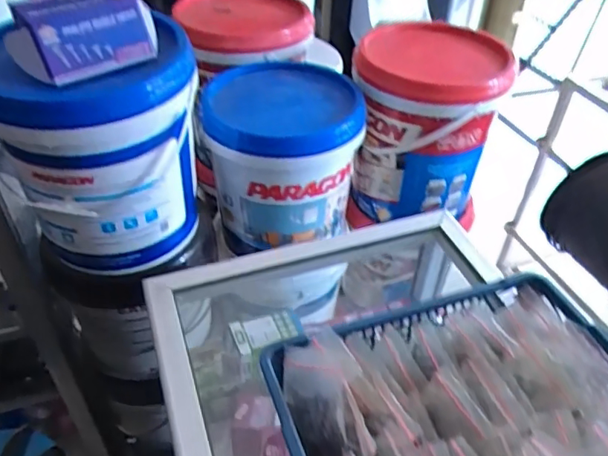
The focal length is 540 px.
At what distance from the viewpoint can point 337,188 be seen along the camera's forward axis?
3.235 feet

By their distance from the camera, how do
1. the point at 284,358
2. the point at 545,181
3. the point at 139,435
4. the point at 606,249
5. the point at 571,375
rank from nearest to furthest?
the point at 284,358, the point at 571,375, the point at 139,435, the point at 606,249, the point at 545,181

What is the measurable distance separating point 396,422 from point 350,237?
0.287m

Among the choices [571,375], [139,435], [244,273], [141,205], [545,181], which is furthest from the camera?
[545,181]

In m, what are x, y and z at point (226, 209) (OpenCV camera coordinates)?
(-0.151, -0.037, 1.047)

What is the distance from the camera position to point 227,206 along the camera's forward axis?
1040 mm

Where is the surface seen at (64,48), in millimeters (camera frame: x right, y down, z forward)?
(-310, -232, 698)

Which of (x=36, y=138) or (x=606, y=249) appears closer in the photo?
(x=36, y=138)

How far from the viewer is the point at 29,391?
1.279 metres

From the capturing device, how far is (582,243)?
1445 mm

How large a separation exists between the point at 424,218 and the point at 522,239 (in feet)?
4.519

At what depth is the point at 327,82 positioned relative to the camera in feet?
3.338

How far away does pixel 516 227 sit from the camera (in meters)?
1.890

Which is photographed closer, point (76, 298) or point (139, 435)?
point (76, 298)

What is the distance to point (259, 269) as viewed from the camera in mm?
625

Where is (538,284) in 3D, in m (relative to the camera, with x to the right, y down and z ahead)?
(0.229, 0.055, 0.527)

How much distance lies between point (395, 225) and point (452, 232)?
8.0 cm

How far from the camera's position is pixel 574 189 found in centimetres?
137.0

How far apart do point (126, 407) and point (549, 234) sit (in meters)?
1.168

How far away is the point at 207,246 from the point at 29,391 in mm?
665

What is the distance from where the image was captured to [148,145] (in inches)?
28.50

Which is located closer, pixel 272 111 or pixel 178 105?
pixel 178 105

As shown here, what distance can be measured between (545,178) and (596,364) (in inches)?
57.20
